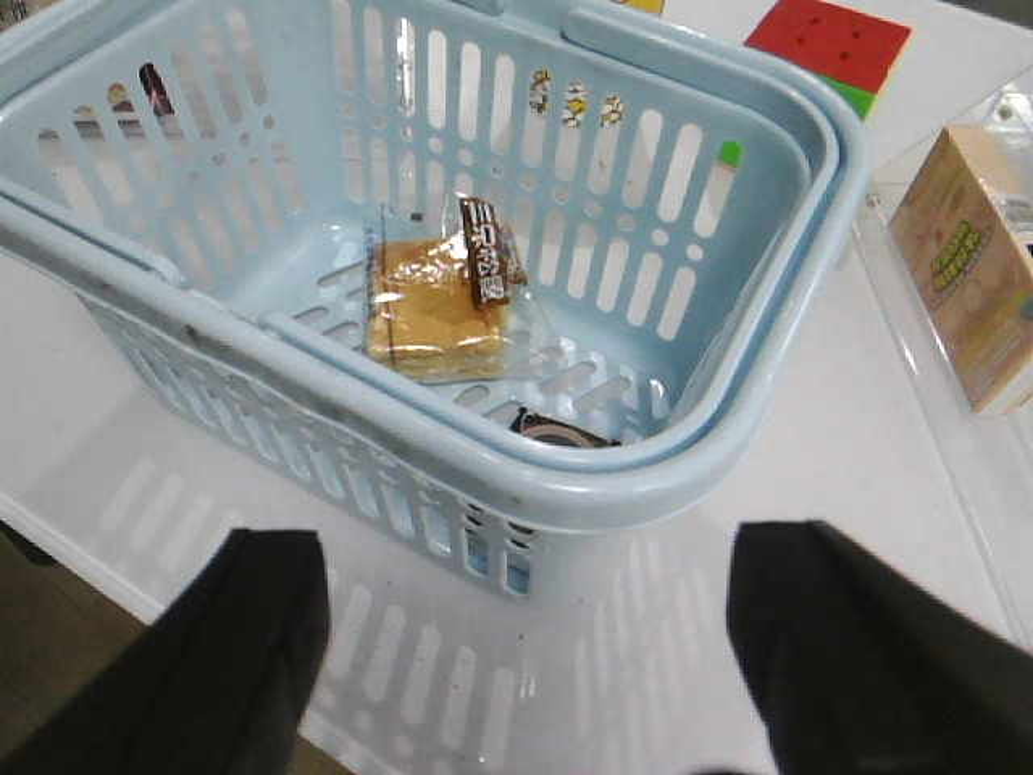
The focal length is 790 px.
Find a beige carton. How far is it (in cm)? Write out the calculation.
Location: (959, 238)
Edge pixels: (961, 126), (961, 388)
Size in pixels = 388 - 126 = 262 px
Actual size ≈ 15.4 cm
Depth = focal length · actual size / size in pixels = 790 · 15.4 / 262 = 46.4 cm
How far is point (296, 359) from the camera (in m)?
0.225
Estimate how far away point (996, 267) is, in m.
0.430
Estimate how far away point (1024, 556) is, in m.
0.409
